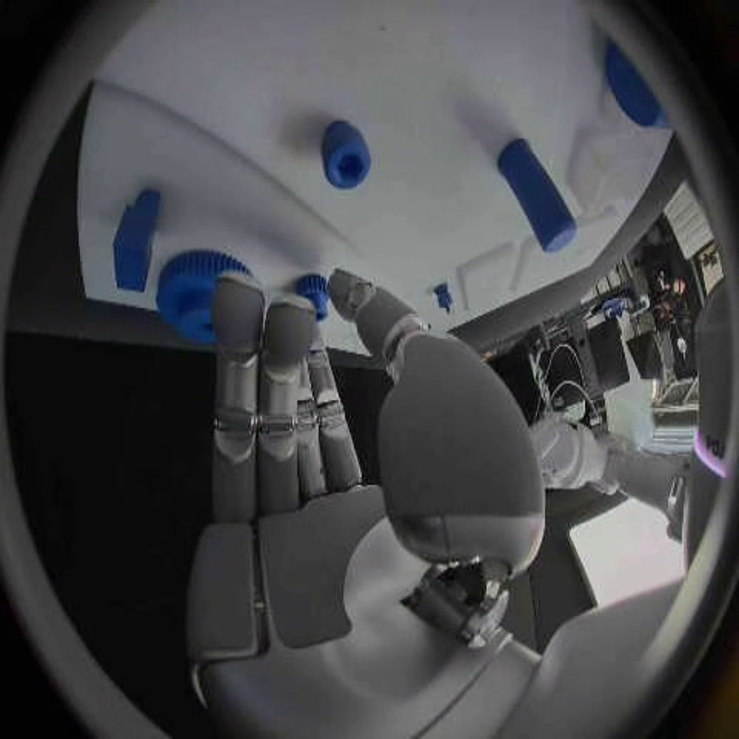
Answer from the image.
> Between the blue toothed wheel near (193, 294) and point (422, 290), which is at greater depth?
Point (422, 290) is deeper.
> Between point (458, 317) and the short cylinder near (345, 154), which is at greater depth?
Point (458, 317) is deeper.
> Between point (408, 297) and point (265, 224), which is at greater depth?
Point (408, 297) is deeper.
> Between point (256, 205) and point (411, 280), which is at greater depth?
Point (411, 280) is deeper.
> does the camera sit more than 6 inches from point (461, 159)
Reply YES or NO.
NO
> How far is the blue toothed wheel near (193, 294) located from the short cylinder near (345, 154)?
The distance is about 3.7 inches.
